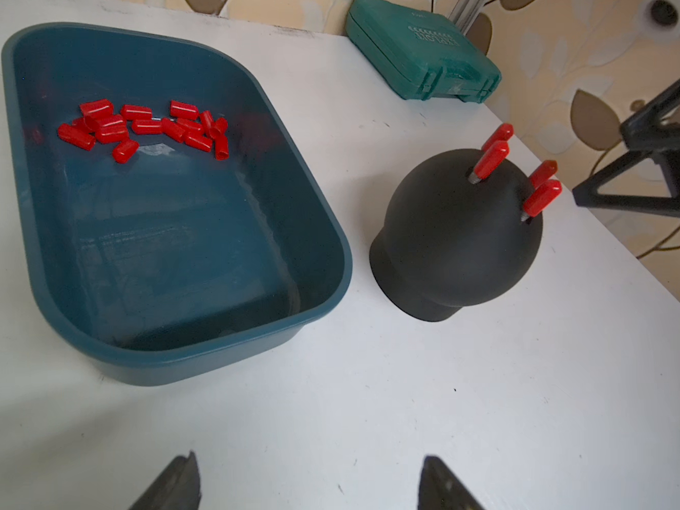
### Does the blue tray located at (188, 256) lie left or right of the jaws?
Left

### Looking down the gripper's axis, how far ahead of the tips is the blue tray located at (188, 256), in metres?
Around 0.168 m

